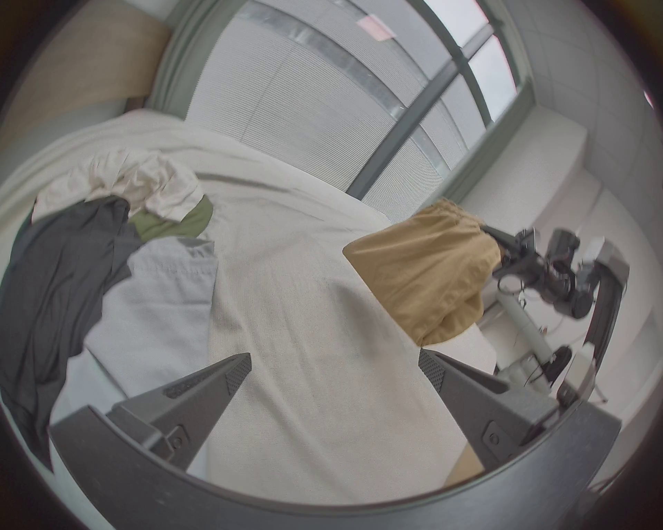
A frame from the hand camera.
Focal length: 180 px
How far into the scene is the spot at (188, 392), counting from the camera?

Roughly 0.041 m.

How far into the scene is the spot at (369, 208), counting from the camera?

Roughly 1.383 m.

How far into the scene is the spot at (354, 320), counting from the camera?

Roughly 0.353 m.

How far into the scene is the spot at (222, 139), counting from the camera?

Roughly 0.679 m.

